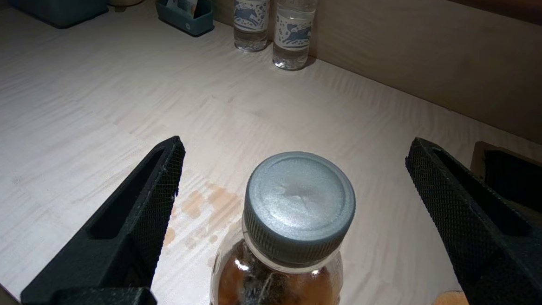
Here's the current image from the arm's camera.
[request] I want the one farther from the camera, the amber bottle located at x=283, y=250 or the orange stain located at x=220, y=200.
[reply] orange stain
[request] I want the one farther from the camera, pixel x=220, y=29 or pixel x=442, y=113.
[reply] pixel x=220, y=29
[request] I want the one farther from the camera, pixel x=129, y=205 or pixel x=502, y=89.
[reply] pixel x=502, y=89
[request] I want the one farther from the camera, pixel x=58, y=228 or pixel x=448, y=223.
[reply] pixel x=58, y=228
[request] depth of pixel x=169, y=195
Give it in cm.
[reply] 10.2
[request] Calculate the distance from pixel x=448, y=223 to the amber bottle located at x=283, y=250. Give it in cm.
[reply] 5.4
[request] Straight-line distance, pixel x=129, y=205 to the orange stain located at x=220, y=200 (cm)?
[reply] 26.1
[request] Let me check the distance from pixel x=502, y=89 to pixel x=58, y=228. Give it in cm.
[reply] 59.4
